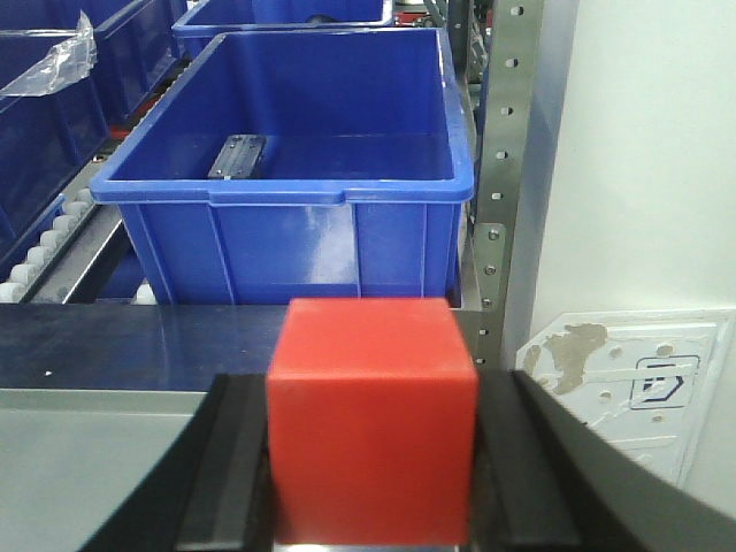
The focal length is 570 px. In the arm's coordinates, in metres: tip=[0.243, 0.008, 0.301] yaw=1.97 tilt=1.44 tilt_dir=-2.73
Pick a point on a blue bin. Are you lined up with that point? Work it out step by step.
Blue bin: at (300, 220)
Going straight down, the gripper lands at: (367, 400)
Gap right in the image ≈ -0.063 m
Gap up in the image ≈ 0.376 m
Image right, in the arm's axes = (cos(yaw), sin(yaw)) = (cos(1.97), sin(1.97)) = (-0.389, 0.921)
Image up, in the arm's axes = (-sin(yaw), cos(yaw)) = (-0.921, -0.389)
Move = gap right * image right + gap up * image up = -0.063 * (-0.389, 0.921) + 0.376 * (-0.921, -0.389) = (-0.322, -0.204) m
Target = tip + move = (0.243, 0.008) + (-0.322, -0.204) = (-0.079, -0.196) m
Distance to move = sqrt((-0.322)^2 + (-0.204)^2) = 0.381 m
Lined up (within 0.02 m)? 0.381 >= 0.02, so no
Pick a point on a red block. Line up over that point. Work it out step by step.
Red block: at (370, 420)
Going straight down, the gripper lands at: (367, 400)
Gap right in the image ≈ 0.002 m
Gap up in the image ≈ -0.026 m
Image right, in the arm's axes = (cos(yaw), sin(yaw)) = (cos(1.97), sin(1.97)) = (-0.389, 0.921)
Image up, in the arm's axes = (-sin(yaw), cos(yaw)) = (-0.921, -0.389)
Move = gap right * image right + gap up * image up = 0.002 * (-0.389, 0.921) + (-0.026) * (-0.921, -0.389) = (0.023, 0.012) m
Target = tip + move = (0.243, 0.008) + (0.023, 0.012) = (0.266, 0.020) m
Distance to move = sqrt(0.023^2 + 0.012^2) = 0.026 m
Lined up already (within 0.02 m)? 0.026 >= 0.02, so no
